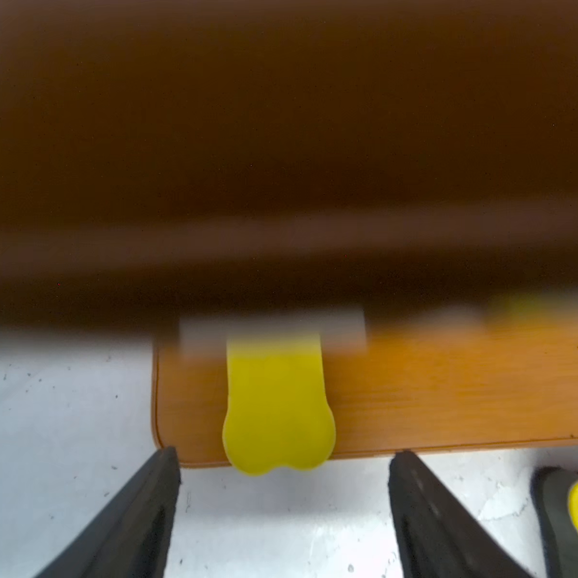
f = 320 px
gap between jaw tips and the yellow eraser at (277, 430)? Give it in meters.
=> roughly 0.020 m
